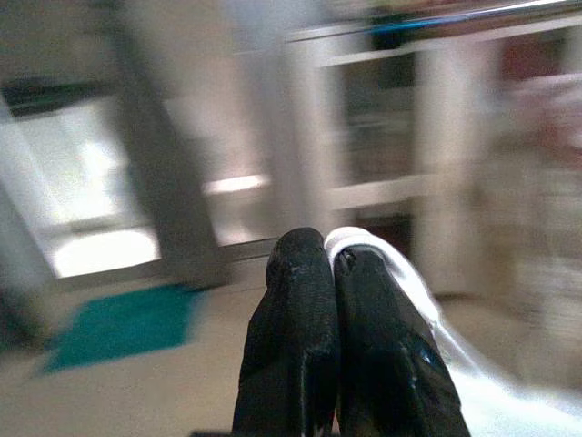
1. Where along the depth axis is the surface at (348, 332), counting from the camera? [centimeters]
Its depth is about 6.4 centimeters.
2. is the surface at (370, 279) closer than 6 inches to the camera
yep
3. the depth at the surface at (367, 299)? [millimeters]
It's about 67 millimeters away.
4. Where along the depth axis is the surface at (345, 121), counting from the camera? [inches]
That's 39.0 inches.
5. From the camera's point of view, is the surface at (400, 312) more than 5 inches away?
nope
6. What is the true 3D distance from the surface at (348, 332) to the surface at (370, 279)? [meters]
approx 0.012 meters
